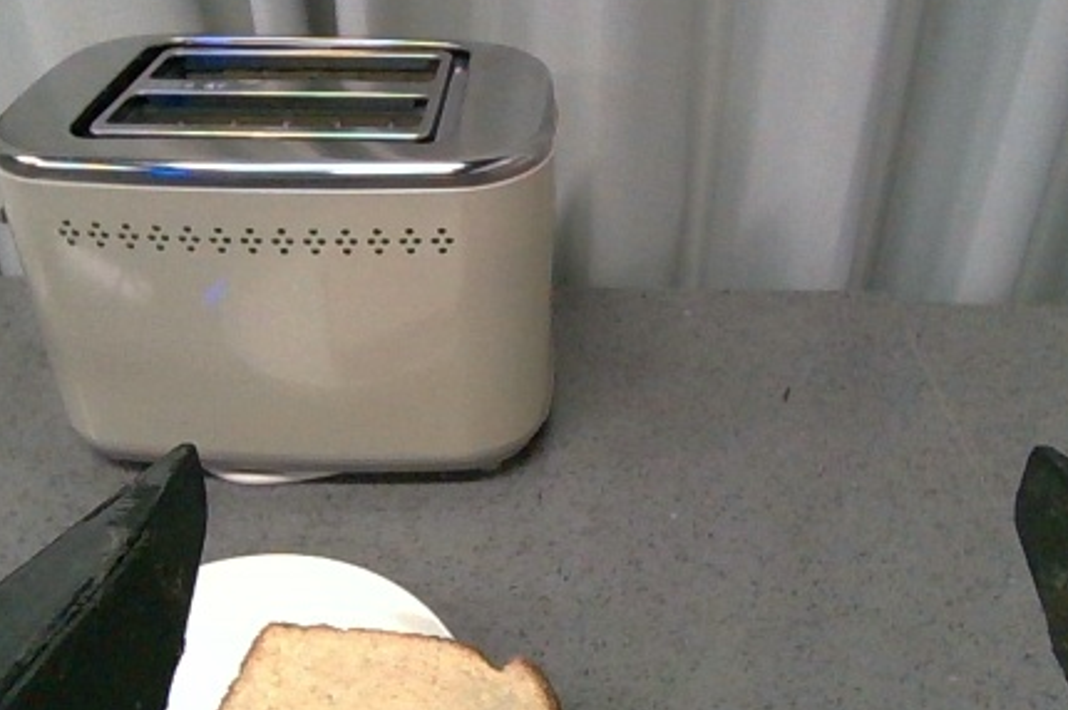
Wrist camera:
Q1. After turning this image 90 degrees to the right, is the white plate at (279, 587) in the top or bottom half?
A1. top

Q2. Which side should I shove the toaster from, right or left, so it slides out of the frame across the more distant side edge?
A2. left

